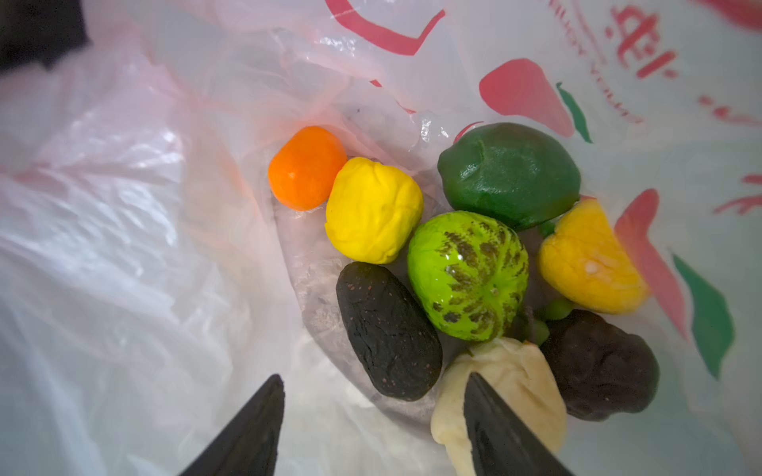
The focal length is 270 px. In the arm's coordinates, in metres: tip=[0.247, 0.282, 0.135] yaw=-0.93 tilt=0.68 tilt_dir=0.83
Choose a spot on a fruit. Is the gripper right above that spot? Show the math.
Fruit: at (467, 276)
Spot straight below the gripper: (388, 348)
Offset right in the picture: about 0.044 m
Offset up in the picture: about 0.039 m
Picture right, in the arm's axes = (cos(yaw), sin(yaw)) = (cos(-0.93), sin(-0.93)) = (0.598, -0.802)
Picture up, in the arm's axes = (-sin(yaw), cos(yaw)) = (0.802, 0.598)
Move = offset right * picture right + offset up * picture up = 0.044 * (0.598, -0.802) + 0.039 * (0.802, 0.598) = (0.058, -0.012) m
Goal = tip + move = (0.247, 0.282) + (0.058, -0.012) = (0.305, 0.270) m
Length of the move = sqrt(0.058^2 + (-0.012)^2) = 0.059 m
Lined up (within 0.02 m)? 0.059 >= 0.02, so no
